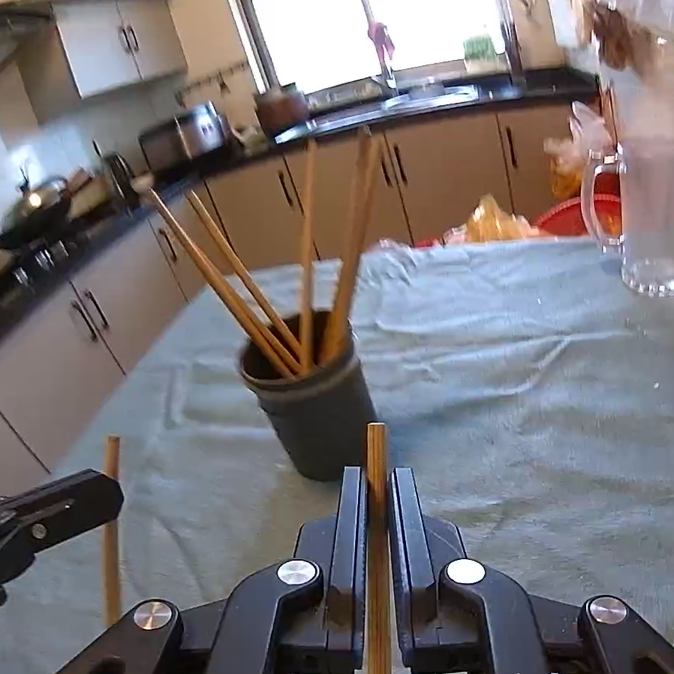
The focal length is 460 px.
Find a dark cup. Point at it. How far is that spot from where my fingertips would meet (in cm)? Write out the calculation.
Where the fingertips would meet: at (372, 489), depth ≈ 12.9 cm
Dark cup: at (321, 413), depth ≈ 29.4 cm
Forward = object depth − fingertip depth = 29.4 − 12.9 = 16.5 cm
Right of the fingertips ≈ -3.2 cm
Down from the fingertips ≈ -0.3 cm
Distance = √(forward² + right² + down²) = √(16.5² + (-3.2)² + (-0.3)²) = 16.8 cm
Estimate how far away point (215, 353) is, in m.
0.53
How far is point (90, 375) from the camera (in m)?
1.10
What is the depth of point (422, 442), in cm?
34.2
